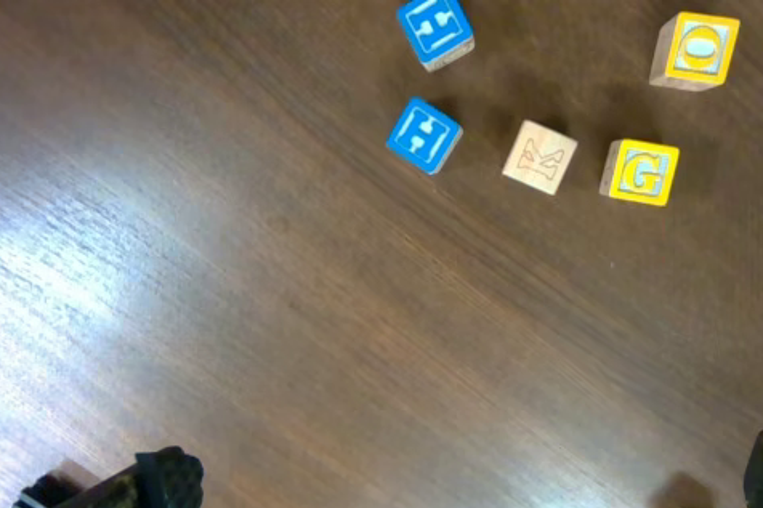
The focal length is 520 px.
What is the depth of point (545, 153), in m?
0.274
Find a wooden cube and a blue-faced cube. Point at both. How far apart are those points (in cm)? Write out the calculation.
Wooden cube: at (544, 149), depth ≈ 27.3 cm
Blue-faced cube: at (427, 133), depth ≈ 27.7 cm
Difference across the image ≈ 6.2 cm
Depth difference = 27.7 - 27.3 = 0.4 cm
Straight-line distance = sqrt(difference across the image^2 + depth difference^2) = sqrt(6.2^2 + 0.4^2) = 6.2 cm
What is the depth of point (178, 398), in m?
0.360
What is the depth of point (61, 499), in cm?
38.5
